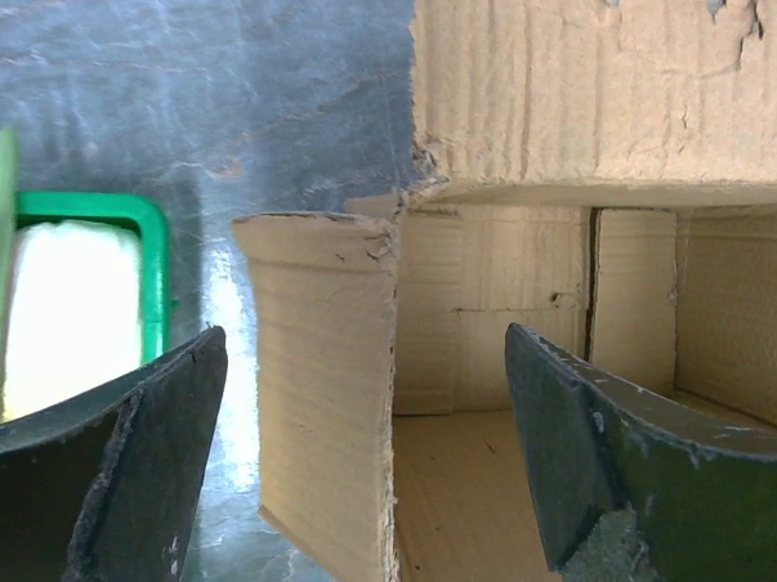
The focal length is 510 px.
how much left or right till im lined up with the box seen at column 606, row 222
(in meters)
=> Right 0.161 m.
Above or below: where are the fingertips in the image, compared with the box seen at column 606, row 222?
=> Below.
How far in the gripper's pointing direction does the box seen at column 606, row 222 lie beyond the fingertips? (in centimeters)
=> 16.4 cm.
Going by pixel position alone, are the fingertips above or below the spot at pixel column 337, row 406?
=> Above.
